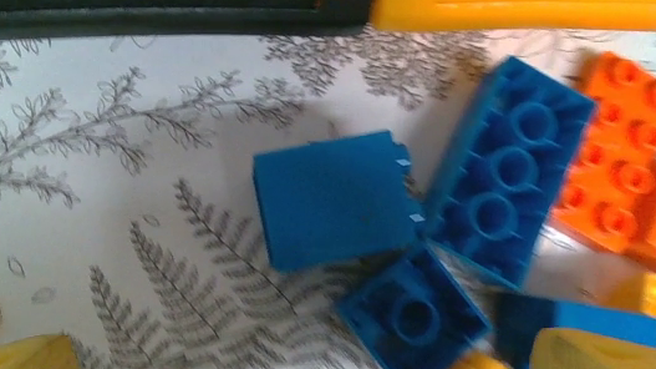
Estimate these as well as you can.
<question>To get to the blue lego at (x=412, y=316), must the red-orange lego at (x=609, y=175) move right or left in the picture? Answer in JSON.</question>
<answer>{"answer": "left"}</answer>
<question>For the red-orange lego at (x=609, y=175) to reach the blue lego at (x=412, y=316), which vertical direction in the image does it need to move? Answer in JSON.</question>
<answer>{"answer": "down"}</answer>
